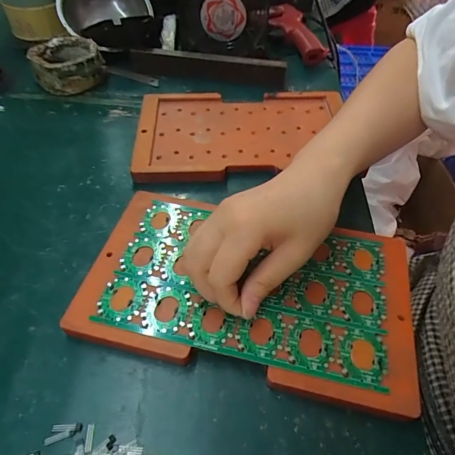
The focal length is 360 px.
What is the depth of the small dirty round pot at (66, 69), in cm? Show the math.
Endpoints: (30, 65), (106, 66)
True span ~ 9.9 cm
Apparent span = sqrt((106 - 30)**2 + (66 - 65)**2) = 76 px
Depth = focal length * true span / apparent span = 360 * 9.9 / 76 = 46.9 cm
